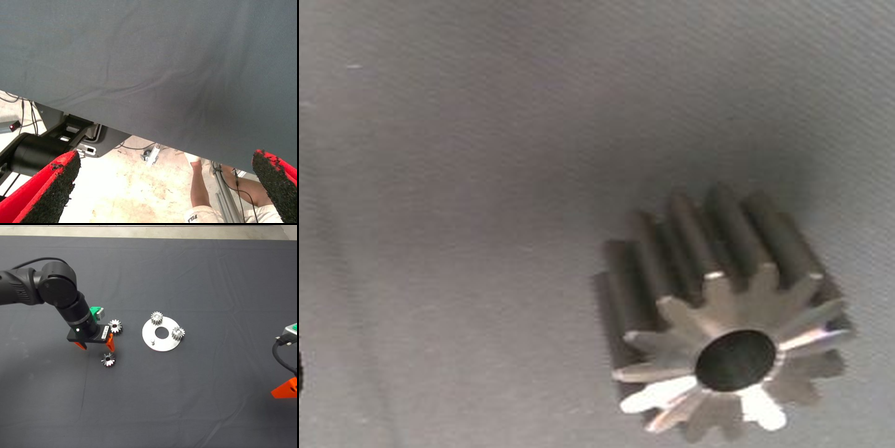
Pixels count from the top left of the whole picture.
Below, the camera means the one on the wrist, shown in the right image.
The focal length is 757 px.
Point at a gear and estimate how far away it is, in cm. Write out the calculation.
Pixel: (726, 336)
Edge pixels: (721, 186), (738, 428)
Apparent size = sqrt((738 - 721)^2 + (428 - 186)^2) = 243 px
Real size: about 4.5 cm
Distance from the camera = focal length * real size / apparent size = 757 * 4.5 / 243 = 14.0 cm
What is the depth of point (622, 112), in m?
0.13
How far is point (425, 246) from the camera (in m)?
0.14
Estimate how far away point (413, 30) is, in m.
0.12
